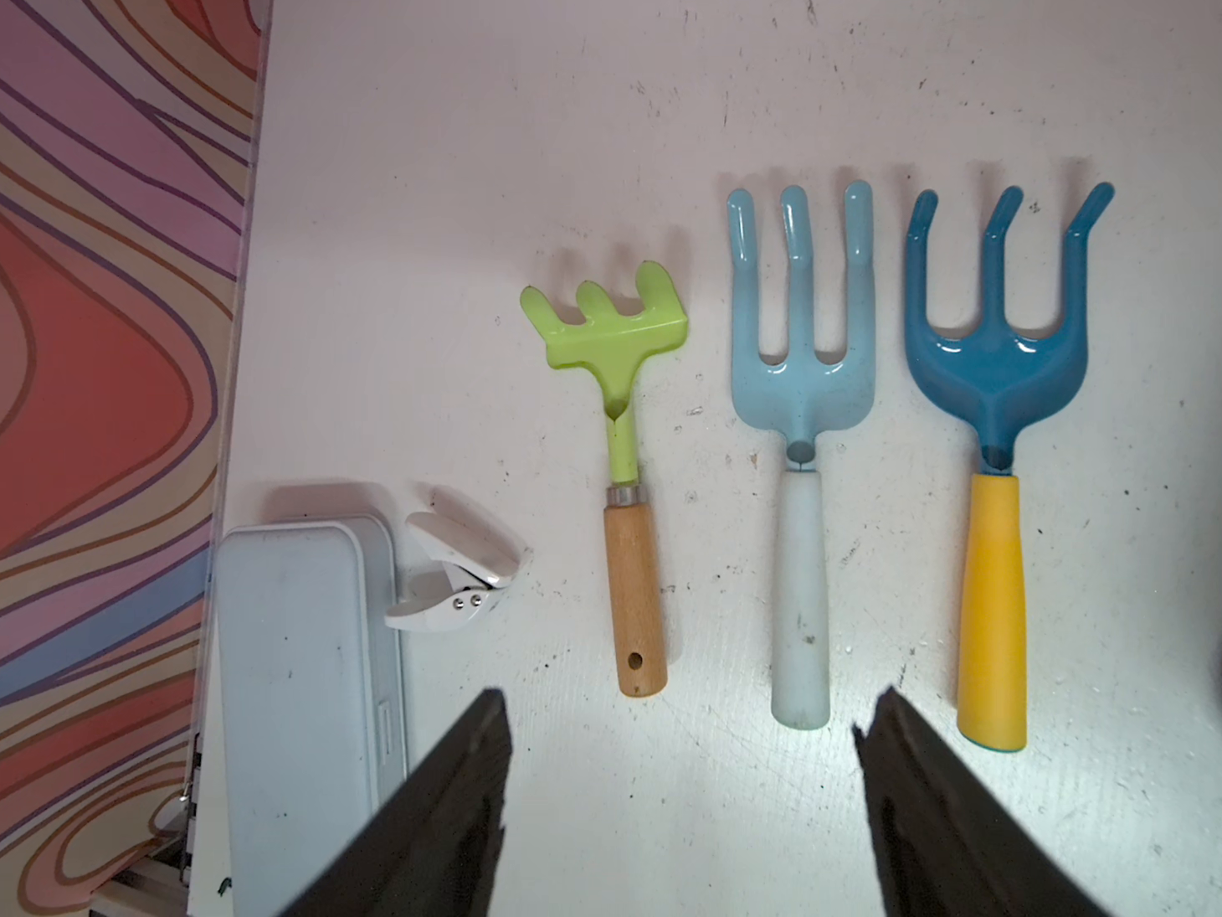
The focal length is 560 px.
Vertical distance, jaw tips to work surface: 171 mm
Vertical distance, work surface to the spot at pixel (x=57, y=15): 55 mm
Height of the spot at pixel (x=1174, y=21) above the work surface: 0 mm
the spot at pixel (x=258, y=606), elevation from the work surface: 31 mm
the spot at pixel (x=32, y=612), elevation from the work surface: 39 mm
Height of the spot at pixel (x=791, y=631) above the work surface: 23 mm
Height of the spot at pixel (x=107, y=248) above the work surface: 24 mm
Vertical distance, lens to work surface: 265 mm
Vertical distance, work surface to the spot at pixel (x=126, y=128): 22 mm
